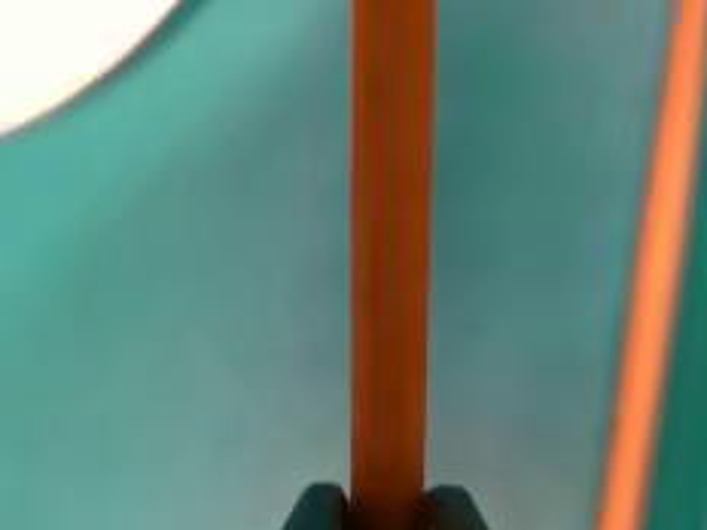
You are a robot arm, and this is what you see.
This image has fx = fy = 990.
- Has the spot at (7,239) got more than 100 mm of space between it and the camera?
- yes
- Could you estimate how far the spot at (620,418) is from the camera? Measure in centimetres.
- It's about 19.3 cm away.
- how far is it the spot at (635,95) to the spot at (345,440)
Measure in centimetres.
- ~8.9 cm
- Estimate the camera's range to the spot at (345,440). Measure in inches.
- I'd estimate 8.1 in.
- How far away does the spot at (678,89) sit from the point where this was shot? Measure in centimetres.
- 17.7 cm.
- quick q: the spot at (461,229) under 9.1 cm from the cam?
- no
